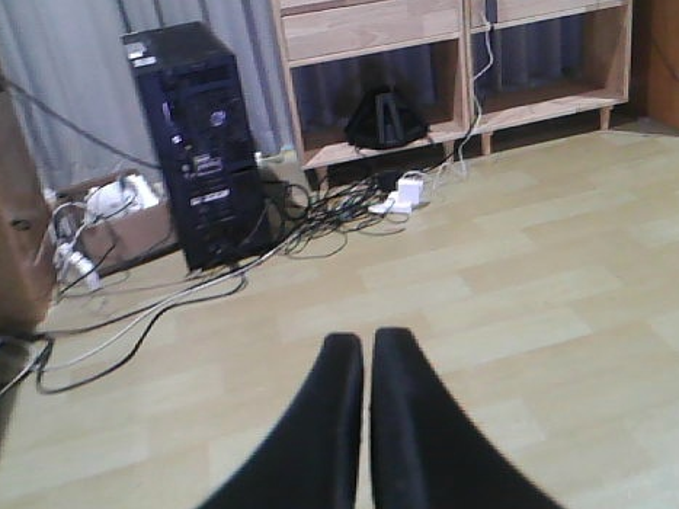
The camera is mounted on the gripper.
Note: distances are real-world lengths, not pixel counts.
point-to-point distance pixel <338, 255>–pixel <432, 390>	2.0 m
pixel <672, 12> z-depth	2.3 m
pixel <580, 185> depth value	2.2 m
range to pixel <556, 365>	1.5 m
pixel <432, 390> camera range	0.1 m
